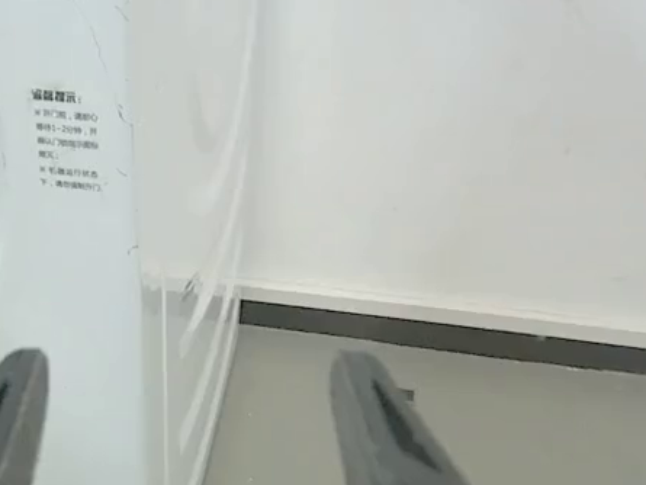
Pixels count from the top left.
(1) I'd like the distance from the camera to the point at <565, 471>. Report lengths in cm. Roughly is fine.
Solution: 84 cm
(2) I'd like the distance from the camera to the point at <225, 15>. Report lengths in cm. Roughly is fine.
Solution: 55 cm
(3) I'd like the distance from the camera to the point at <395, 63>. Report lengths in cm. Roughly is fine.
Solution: 83 cm
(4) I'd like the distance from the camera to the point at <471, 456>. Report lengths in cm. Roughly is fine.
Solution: 84 cm
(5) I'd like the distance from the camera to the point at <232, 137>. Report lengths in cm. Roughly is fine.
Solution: 69 cm
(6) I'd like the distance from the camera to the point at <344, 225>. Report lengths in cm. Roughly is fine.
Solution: 92 cm
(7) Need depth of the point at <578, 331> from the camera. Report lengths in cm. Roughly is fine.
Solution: 97 cm
